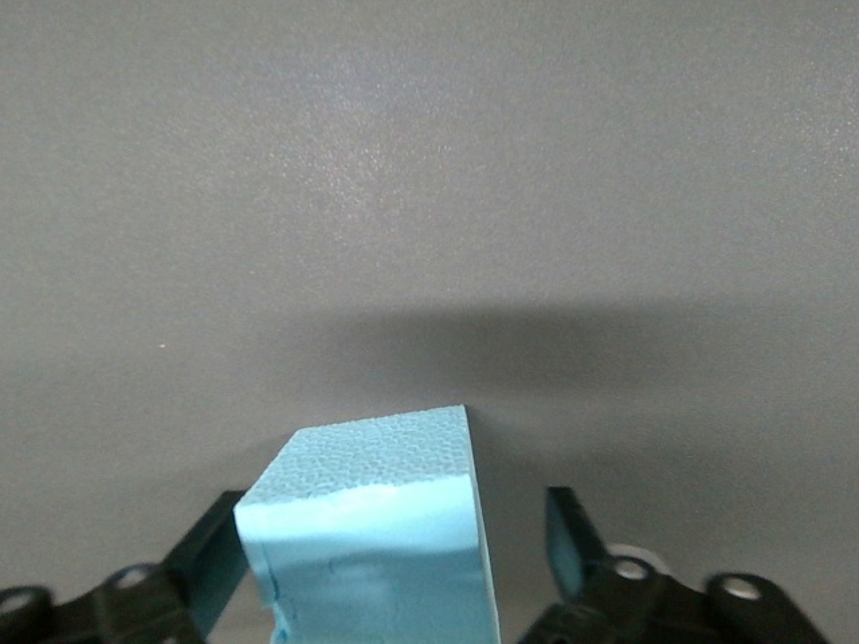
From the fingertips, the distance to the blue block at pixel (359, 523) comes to 5.1 cm.
